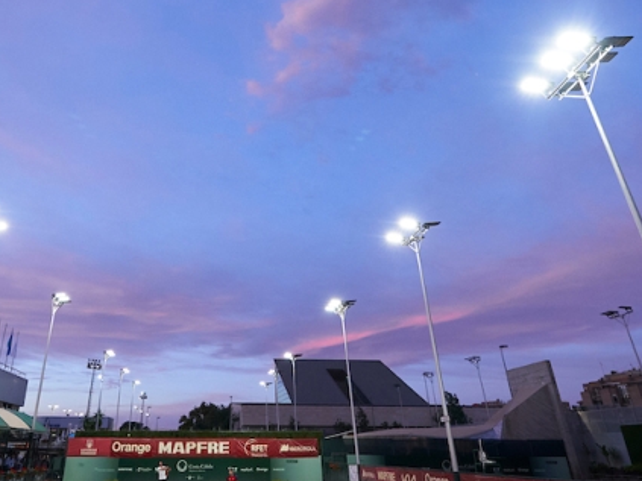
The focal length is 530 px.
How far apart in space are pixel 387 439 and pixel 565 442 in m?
14.6

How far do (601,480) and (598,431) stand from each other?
731 centimetres

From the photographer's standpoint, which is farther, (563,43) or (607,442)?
(607,442)

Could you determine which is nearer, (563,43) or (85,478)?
(563,43)

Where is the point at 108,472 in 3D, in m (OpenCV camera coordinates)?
(-16.45, 17.41, 38.24)

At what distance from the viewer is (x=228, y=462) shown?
135 ft

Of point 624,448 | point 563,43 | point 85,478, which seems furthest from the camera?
point 624,448

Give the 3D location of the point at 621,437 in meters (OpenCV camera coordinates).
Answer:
(23.01, 15.91, 52.35)

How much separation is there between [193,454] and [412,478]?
1690cm

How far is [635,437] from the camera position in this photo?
49.9 metres

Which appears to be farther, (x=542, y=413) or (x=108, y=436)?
(x=542, y=413)

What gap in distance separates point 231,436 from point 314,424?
40.3 meters

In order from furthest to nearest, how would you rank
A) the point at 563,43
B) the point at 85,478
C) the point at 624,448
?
the point at 624,448 → the point at 85,478 → the point at 563,43

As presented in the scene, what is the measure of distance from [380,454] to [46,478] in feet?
90.2

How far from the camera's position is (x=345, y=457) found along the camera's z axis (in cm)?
4480

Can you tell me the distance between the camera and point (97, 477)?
38.3 metres

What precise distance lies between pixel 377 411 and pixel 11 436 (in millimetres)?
53341

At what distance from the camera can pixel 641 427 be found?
1940 inches

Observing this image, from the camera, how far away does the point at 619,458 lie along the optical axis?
52.7 m

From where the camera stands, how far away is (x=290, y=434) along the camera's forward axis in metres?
45.8

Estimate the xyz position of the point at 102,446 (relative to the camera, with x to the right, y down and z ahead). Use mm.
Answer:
(-17016, 15625, 38291)

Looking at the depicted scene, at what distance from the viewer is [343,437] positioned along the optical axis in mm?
49561

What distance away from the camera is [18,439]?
56.3 metres
